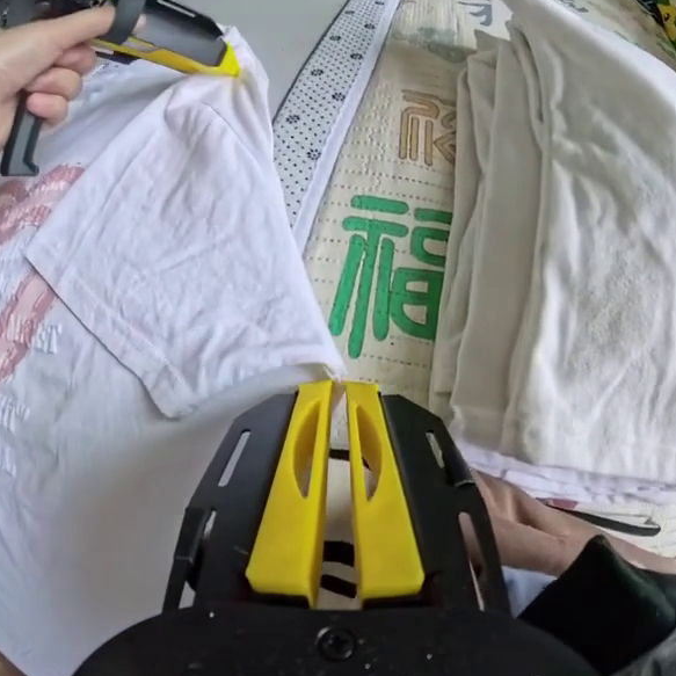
<question>Has the spot at 300,596 got more than 2.7 cm of space between it and the camera? Yes or no?</question>
<answer>yes</answer>
<question>Could you check which is nearer to the camera, the spot at 339,274 or the spot at 535,524?</question>
<answer>the spot at 535,524</answer>
<question>How far apart, point to point, are the spot at 339,274 and the spot at 535,524?</question>
<answer>approximately 18.1 cm</answer>
